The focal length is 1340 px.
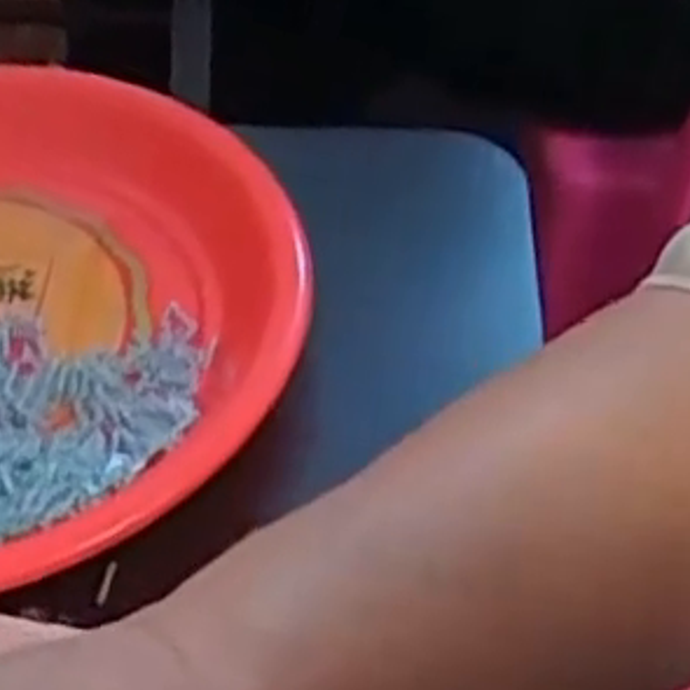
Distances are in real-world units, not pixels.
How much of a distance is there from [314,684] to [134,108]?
0.28 metres

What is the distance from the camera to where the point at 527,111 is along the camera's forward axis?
93.4 cm

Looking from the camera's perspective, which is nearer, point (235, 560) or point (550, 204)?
point (235, 560)

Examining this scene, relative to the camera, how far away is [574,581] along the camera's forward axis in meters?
0.28

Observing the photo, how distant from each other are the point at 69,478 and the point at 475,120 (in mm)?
632

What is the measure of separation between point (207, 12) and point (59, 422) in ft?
1.59

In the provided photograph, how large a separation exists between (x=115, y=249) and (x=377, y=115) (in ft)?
1.57

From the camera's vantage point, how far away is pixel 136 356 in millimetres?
407

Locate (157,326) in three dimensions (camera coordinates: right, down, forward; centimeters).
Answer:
(-5.9, -0.6, 41.7)

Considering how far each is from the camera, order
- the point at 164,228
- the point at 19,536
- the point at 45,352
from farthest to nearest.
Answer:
1. the point at 164,228
2. the point at 45,352
3. the point at 19,536

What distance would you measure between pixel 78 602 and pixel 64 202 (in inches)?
6.49

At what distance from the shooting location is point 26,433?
0.38 metres

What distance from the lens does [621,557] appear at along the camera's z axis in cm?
28.5

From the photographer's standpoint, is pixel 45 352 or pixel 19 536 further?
pixel 45 352

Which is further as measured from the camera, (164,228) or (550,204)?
(550,204)

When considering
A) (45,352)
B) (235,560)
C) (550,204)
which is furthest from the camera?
(550,204)

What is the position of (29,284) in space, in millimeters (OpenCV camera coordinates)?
(-102, -20, 428)

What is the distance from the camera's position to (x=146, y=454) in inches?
14.61

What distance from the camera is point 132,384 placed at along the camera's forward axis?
0.40 metres

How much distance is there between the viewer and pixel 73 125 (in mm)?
465

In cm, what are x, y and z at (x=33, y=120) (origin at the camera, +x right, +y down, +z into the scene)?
(-11.1, -8.0, 47.0)

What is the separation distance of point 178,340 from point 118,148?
0.282 ft

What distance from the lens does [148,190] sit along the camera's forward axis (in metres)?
0.46
